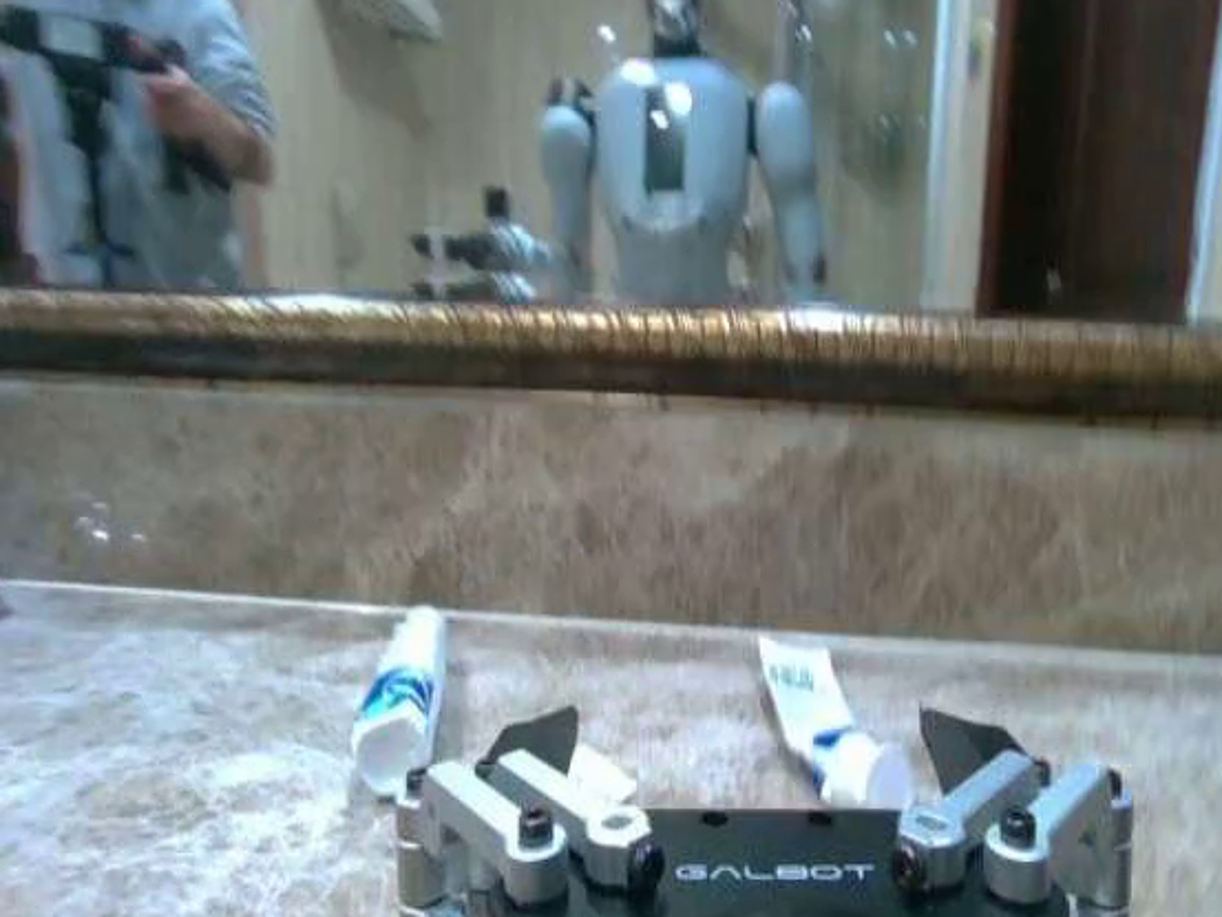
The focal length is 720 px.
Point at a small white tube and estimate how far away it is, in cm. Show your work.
Location: (394, 730)
Edges: (367, 696), (439, 709)
Size in pixels = sqrt((439 - 367)^2 + (709 - 696)^2) = 73 px
True size: about 3.5 cm
Depth = focal length * true size / size in pixels = 720 * 3.5 / 73 = 34.5 cm
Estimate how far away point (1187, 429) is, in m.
0.494
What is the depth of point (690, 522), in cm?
53.0
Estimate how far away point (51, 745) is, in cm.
39.0
